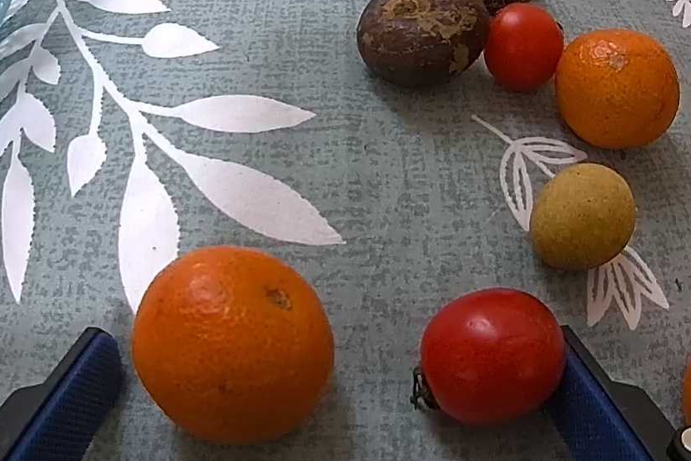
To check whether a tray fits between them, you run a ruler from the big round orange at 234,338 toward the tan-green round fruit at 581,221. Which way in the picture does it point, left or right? right
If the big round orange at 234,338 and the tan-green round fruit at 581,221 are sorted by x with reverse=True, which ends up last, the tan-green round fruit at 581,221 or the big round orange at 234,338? the big round orange
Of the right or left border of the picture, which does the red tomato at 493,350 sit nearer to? right
